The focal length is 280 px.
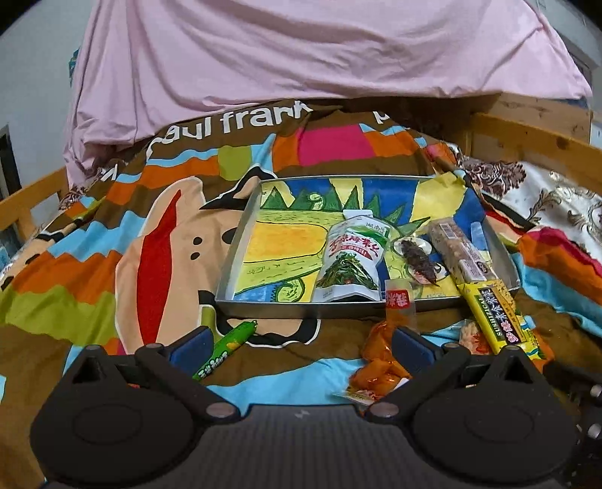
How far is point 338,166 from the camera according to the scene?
480 millimetres

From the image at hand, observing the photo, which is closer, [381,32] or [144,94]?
[381,32]

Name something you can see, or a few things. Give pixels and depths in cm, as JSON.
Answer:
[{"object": "pink sheet", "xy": [301, 56], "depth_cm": 53.1}, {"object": "green-white pouch", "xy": [351, 259], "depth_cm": 31.4}, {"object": "yellow packet", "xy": [496, 316], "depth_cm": 20.6}, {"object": "metal tray", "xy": [225, 278], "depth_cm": 33.0}, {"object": "orange snack bag", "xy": [380, 357], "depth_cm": 21.6}, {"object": "green stick snack", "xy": [225, 348], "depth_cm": 25.6}]

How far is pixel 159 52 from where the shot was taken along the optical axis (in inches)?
21.98

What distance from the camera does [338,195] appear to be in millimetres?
450

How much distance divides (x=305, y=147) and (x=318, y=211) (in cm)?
15.0

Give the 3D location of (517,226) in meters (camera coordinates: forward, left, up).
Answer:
(0.336, -0.334, 0.055)

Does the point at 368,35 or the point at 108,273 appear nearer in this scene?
the point at 108,273

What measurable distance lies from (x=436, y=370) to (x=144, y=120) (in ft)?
2.818

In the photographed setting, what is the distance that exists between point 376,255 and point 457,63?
1.839 feet

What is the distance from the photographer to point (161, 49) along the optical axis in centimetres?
55.5

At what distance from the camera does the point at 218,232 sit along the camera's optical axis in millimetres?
395

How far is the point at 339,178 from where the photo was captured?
0.453m

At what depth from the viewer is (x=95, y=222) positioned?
0.377 metres

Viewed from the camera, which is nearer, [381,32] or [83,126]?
[381,32]

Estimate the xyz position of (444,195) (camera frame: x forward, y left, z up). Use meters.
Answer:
(0.416, -0.236, 0.110)

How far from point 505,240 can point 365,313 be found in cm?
23.6

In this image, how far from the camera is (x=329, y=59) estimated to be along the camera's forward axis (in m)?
0.523
